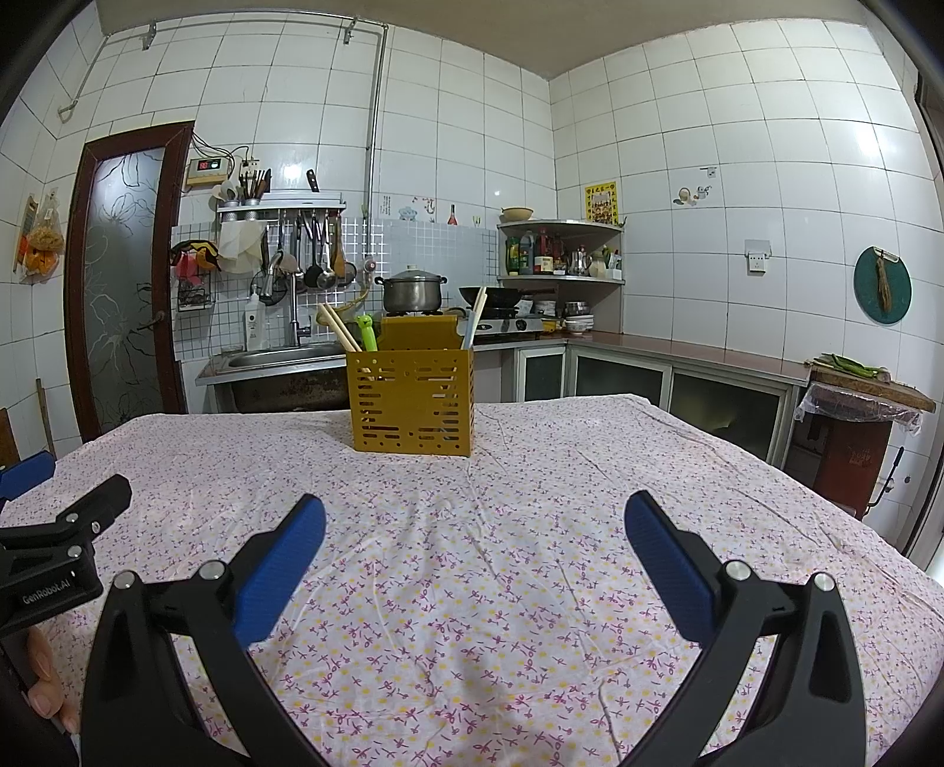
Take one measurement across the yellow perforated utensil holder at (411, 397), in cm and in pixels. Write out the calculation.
Actual size: about 15.5 cm
Edges: (350, 402), (472, 402)
Apparent size = 472 - 350 = 122 px
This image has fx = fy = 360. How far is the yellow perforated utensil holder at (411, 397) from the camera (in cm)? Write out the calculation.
Depth = focal length * actual size / apparent size = 360 * 15.5 / 122 = 45.7 cm
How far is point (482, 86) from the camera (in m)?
1.760
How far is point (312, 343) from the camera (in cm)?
146.0
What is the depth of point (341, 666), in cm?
14.9
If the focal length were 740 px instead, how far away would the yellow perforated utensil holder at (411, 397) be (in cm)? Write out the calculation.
Depth = focal length * actual size / apparent size = 740 * 15.5 / 122 = 94.0 cm
